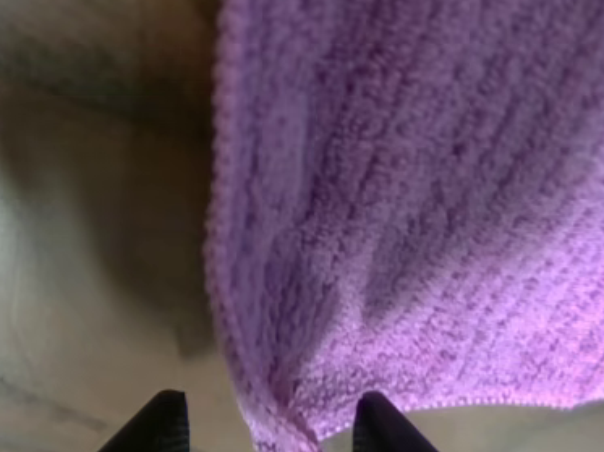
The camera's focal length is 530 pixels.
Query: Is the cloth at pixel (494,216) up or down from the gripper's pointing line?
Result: Up
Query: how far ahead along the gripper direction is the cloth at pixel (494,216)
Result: Around 2.1 centimetres
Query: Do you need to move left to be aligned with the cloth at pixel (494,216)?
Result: No
